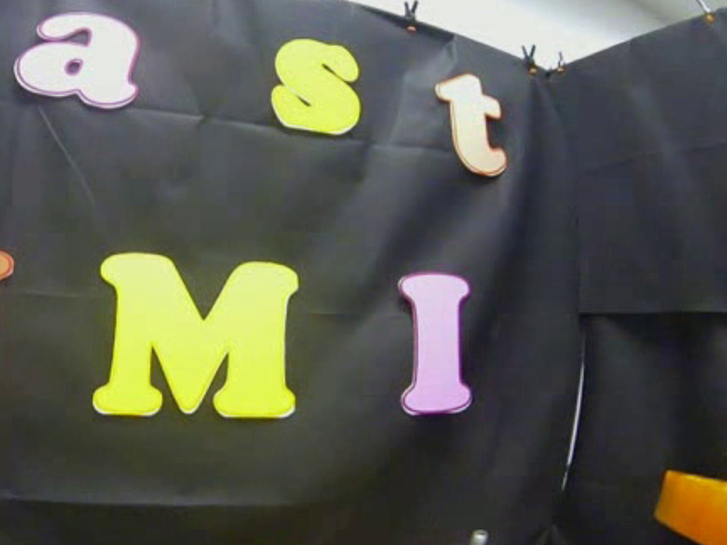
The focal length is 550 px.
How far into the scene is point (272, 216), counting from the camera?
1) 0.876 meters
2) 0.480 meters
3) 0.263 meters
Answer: 1
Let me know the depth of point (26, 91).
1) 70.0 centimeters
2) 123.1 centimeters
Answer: 1
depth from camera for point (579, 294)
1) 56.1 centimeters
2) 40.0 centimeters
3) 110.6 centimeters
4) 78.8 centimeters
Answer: 3
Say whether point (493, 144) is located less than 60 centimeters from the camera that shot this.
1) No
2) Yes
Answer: 1
